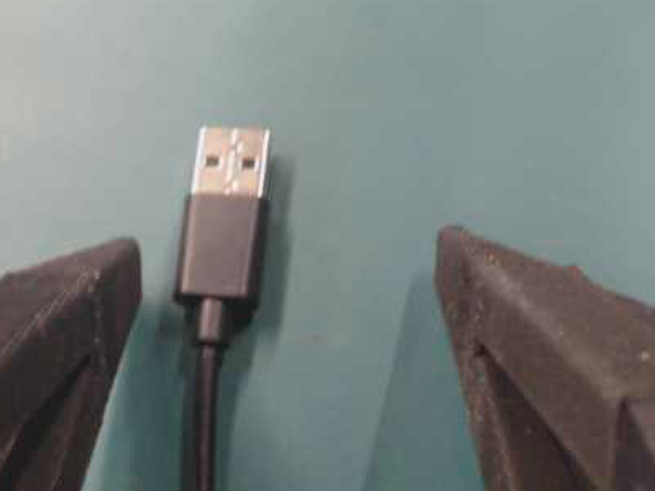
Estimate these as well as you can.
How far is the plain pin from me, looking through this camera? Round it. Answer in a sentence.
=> I can't spot any plain pin.
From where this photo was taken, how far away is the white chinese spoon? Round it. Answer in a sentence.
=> No white chinese spoon in view, so I can't say.
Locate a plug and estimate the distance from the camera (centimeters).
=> (222,242), 15 cm
